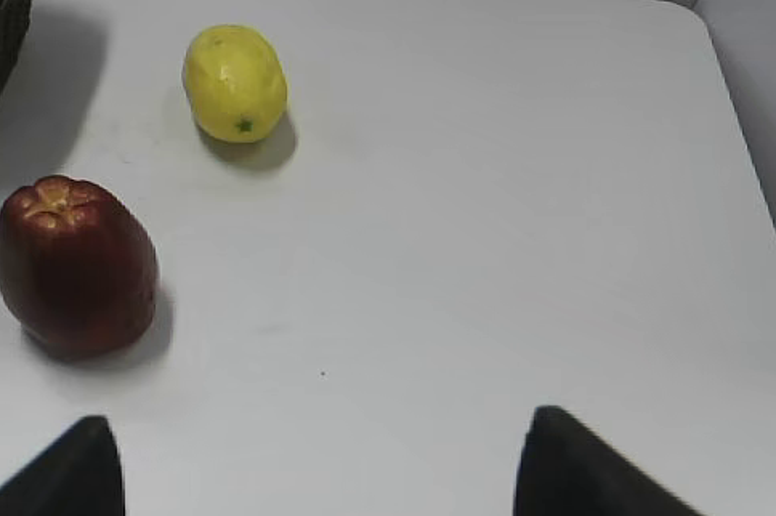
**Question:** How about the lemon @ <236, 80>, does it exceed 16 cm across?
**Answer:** nope

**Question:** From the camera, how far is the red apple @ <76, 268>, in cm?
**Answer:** about 34.3 cm

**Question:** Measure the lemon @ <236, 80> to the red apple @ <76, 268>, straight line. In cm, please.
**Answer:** about 17.2 cm

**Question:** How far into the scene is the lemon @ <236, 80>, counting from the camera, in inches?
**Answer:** about 18.0 in

